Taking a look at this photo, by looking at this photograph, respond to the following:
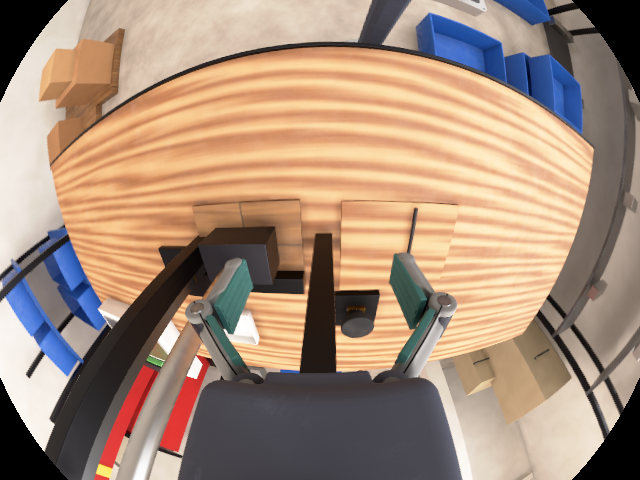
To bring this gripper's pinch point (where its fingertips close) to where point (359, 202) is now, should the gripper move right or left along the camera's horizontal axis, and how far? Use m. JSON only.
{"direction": "right", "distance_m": 0.086}

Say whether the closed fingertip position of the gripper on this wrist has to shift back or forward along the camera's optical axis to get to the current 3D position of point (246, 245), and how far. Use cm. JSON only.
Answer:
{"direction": "forward", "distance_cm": 26.2}

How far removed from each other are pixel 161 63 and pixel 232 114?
1.455 m

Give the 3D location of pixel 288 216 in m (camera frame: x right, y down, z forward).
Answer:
(-0.070, -0.052, 0.463)

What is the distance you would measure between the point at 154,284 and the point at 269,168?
341 mm

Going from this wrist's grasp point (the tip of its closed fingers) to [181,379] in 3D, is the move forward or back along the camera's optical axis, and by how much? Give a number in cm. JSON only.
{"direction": "forward", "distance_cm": 4.7}

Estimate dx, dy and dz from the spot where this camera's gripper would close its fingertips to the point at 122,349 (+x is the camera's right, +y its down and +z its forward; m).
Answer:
(-0.302, 0.147, 0.052)

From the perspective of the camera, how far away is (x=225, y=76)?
326 mm

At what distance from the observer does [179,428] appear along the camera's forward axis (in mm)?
1186

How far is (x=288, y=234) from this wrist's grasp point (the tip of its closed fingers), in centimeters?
35.8

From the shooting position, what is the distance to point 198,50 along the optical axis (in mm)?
808

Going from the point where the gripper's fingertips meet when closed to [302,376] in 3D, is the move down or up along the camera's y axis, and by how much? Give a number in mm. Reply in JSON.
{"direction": "down", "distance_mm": 20}

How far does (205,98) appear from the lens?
1.140ft

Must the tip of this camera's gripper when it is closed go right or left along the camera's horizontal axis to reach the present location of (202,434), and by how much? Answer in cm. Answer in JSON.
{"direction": "left", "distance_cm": 2.9}

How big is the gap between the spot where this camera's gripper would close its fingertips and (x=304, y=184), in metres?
0.340

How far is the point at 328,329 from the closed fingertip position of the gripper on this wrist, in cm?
14.3

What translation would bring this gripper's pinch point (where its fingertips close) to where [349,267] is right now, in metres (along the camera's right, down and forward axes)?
(0.075, 0.049, 0.391)

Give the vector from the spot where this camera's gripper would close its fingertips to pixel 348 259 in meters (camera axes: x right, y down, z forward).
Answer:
(0.071, 0.028, 0.380)

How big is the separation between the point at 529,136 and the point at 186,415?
3201 millimetres

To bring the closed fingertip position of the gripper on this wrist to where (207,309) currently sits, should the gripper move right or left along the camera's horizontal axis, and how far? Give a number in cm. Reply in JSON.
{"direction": "left", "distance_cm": 5.4}
